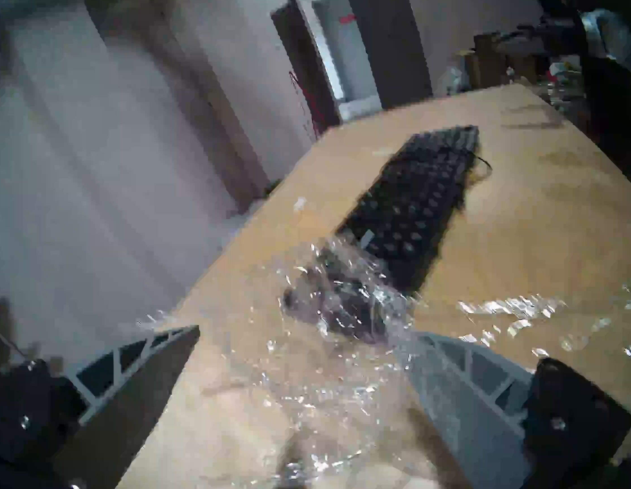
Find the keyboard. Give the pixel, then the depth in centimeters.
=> (x=414, y=210), 32.2 cm
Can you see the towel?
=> nope
